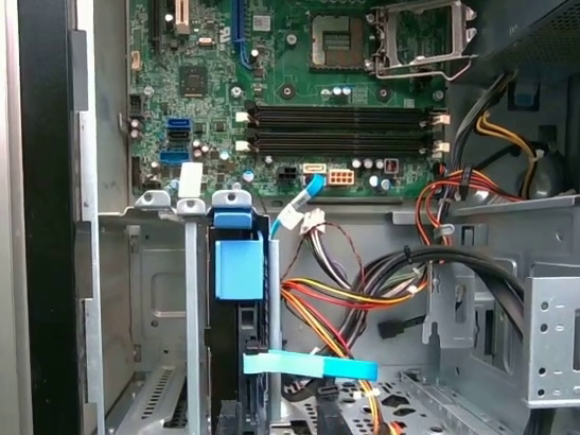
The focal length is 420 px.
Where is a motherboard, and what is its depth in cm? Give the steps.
Pixel: (266, 92)
Edge pixels: (129, 97), (444, 100)
Size in pixels = √((444 - 129)² + (100 - 97)²) = 315 px
Real size ≈ 23.9 cm
Depth = focal length × real size / size in pixels = 420 × 23.9 / 315 = 31.9 cm
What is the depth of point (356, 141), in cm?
31.7
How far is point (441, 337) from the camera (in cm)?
29.3
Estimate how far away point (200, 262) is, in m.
0.189
